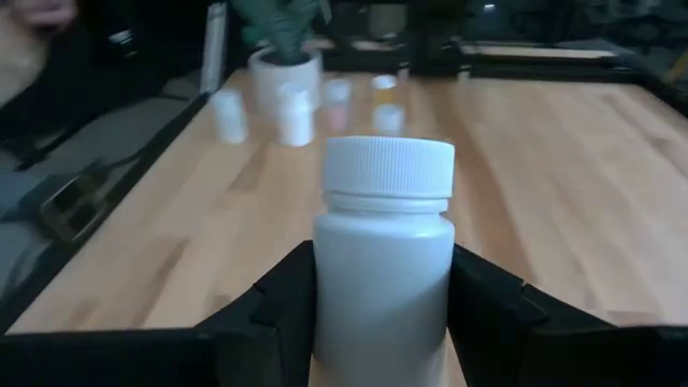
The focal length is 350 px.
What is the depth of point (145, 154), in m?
0.42
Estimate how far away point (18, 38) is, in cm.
56.6
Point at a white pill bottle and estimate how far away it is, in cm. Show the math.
Position in the image: (384, 258)
Edges: (316, 261), (452, 261)
Apparent size = 452 - 316 = 136 px
Actual size ~ 3.5 cm
Distance = focal length * actual size / apparent size = 350 * 3.5 / 136 = 9.0 cm
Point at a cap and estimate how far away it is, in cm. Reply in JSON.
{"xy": [388, 167], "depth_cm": 8.3}
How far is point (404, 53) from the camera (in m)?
0.64
